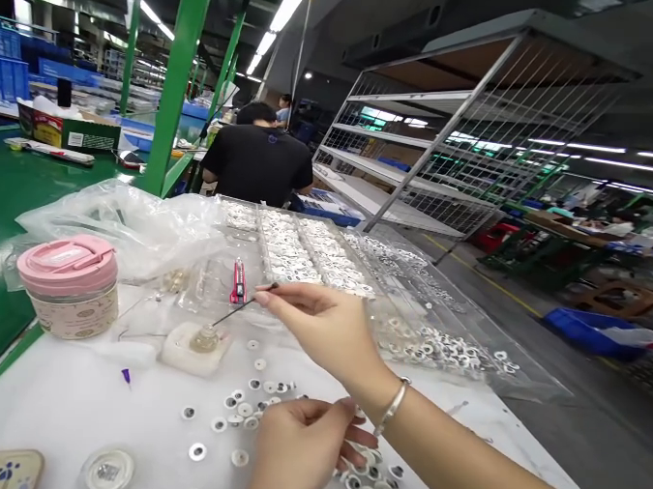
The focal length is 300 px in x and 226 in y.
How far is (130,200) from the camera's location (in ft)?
1.353

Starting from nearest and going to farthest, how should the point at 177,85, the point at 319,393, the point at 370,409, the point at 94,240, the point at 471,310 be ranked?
the point at 370,409, the point at 94,240, the point at 319,393, the point at 177,85, the point at 471,310

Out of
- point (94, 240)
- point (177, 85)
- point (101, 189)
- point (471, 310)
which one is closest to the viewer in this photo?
point (94, 240)

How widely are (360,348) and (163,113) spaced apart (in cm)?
64.7

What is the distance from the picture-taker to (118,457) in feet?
0.654

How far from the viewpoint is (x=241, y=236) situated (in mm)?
600

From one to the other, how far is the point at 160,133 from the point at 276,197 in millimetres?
765

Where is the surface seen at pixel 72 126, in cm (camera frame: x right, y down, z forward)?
(-81.2, -52.0, 81.6)

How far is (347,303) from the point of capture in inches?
10.08

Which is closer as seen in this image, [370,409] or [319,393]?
[370,409]

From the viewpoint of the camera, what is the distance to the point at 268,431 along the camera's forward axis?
0.234 meters

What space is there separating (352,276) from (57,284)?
47.4 cm

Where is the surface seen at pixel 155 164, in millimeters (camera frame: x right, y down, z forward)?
(-379, -244, 617)

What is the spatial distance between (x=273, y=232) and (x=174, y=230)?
0.878 feet

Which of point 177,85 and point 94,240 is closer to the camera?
point 94,240

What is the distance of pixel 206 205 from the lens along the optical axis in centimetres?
48.1

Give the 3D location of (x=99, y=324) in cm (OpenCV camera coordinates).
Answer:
(-24.1, 11.6, 27.5)

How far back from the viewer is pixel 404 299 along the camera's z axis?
68.6cm

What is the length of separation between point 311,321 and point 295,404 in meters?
0.106

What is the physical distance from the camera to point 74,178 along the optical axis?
90.8 cm

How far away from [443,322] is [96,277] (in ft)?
2.115

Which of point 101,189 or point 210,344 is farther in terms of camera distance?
point 101,189

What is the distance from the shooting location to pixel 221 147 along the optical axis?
112.3 centimetres
